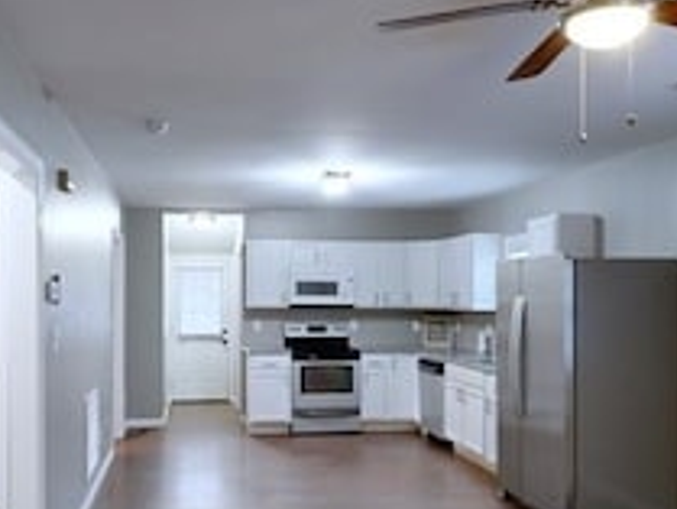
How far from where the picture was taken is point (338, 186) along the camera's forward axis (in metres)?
6.95

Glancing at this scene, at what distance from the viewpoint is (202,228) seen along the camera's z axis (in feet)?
35.1

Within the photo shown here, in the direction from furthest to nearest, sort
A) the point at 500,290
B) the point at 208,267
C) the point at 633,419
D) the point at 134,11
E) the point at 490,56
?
1. the point at 208,267
2. the point at 500,290
3. the point at 633,419
4. the point at 490,56
5. the point at 134,11

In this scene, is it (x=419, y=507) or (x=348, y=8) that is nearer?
(x=348, y=8)

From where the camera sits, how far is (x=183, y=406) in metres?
10.4

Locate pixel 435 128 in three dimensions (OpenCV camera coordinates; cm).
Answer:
(54, -72, 482)

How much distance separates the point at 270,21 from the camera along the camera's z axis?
2.92 meters

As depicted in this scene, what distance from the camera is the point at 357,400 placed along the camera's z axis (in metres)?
8.53

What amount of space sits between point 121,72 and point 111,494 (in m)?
3.37

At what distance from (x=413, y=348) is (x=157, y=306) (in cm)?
287

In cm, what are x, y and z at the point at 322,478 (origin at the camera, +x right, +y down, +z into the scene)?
(-16, 179, 635)

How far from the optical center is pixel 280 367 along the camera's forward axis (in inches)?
331

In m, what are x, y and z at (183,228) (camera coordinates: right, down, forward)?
(-2.14, -0.32, 10.74)

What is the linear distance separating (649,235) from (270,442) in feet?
13.4

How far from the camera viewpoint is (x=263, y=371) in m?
8.39

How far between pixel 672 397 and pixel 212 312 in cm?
695

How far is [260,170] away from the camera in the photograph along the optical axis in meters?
6.21

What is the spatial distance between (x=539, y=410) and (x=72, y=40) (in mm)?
3759

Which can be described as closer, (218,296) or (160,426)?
(160,426)

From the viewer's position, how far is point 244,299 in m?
8.68

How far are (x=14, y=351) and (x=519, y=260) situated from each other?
355 cm

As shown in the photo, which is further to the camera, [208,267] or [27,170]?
[208,267]

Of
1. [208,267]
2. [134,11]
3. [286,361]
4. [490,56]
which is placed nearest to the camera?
[134,11]
